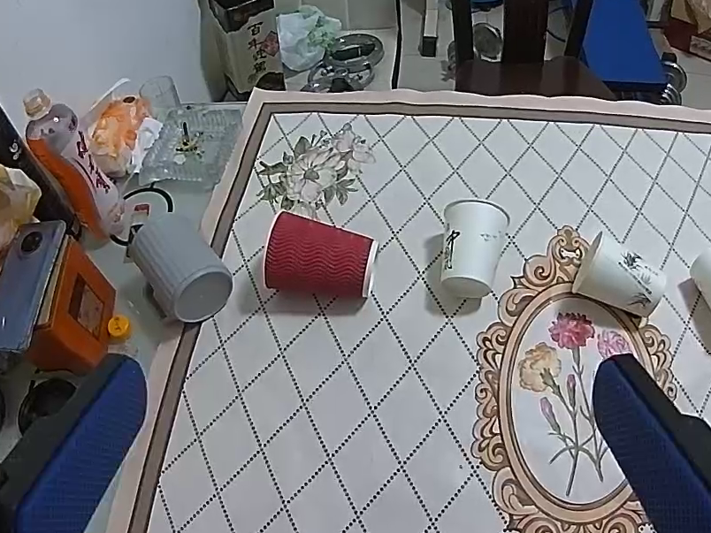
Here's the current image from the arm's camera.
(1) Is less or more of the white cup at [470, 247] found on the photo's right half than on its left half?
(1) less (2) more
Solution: 2
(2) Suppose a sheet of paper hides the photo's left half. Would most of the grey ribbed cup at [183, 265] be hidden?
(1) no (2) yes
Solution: 2
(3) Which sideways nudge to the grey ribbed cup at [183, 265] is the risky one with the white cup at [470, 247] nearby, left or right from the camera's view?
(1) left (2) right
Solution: 2
